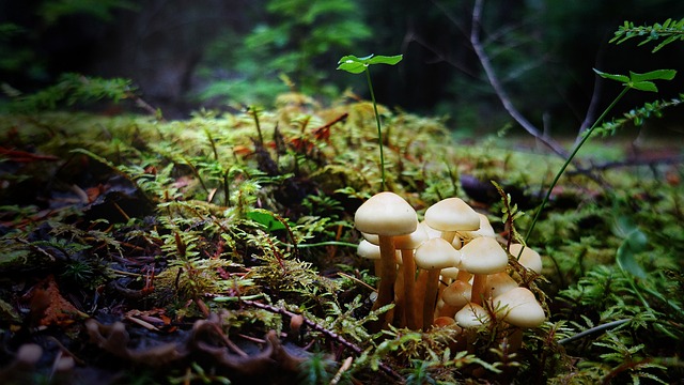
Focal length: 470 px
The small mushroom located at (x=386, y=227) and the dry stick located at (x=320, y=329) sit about 50 millimetres from each other.
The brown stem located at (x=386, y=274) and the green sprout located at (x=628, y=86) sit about 137 millimetres from each other.
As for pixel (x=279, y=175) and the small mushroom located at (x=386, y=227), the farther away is pixel (x=279, y=175).
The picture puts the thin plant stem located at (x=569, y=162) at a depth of 209 millimetres.
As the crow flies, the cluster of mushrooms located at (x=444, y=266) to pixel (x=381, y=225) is 35 millimetres.
